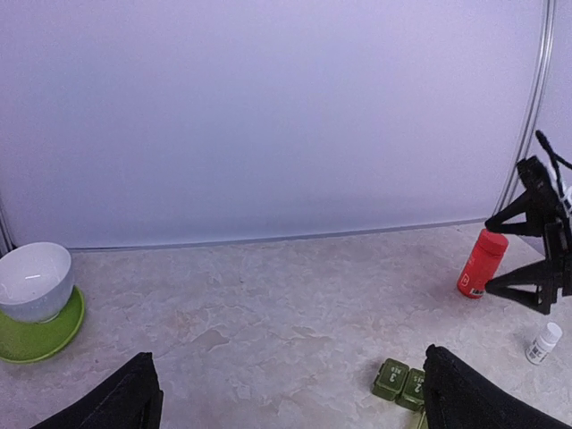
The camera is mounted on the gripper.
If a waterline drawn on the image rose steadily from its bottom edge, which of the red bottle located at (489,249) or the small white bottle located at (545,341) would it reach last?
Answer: The red bottle
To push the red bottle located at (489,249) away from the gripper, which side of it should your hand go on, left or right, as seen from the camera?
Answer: Left
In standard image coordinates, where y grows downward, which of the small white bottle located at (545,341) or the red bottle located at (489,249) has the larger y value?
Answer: The small white bottle
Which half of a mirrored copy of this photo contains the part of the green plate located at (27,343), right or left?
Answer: Right
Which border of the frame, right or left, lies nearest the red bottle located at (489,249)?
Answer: Right
